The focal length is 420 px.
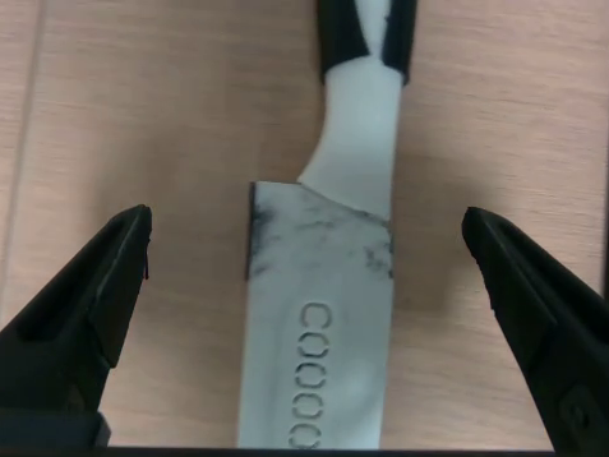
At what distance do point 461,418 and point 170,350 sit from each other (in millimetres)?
117

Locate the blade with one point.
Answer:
(326,331)

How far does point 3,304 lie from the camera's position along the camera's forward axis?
152 millimetres

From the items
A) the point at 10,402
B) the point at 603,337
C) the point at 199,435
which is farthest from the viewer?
the point at 199,435

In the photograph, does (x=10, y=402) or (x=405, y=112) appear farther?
(x=405, y=112)

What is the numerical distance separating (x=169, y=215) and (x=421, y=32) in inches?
4.70

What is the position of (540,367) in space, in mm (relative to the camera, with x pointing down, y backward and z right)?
(30, -92, 50)

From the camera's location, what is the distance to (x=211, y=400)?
0.159 m

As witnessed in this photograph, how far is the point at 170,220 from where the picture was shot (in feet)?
0.526

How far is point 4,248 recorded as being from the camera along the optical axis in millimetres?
153

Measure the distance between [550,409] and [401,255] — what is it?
80 millimetres

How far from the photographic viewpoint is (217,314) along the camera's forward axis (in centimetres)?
16.0

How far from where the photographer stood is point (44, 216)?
15.6 cm

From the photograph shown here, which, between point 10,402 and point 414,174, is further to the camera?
point 414,174

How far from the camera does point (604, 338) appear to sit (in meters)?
0.083

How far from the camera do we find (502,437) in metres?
0.169

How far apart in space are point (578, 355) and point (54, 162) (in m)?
0.176

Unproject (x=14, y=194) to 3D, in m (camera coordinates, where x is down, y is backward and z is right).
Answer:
(-0.013, -0.156, -0.114)
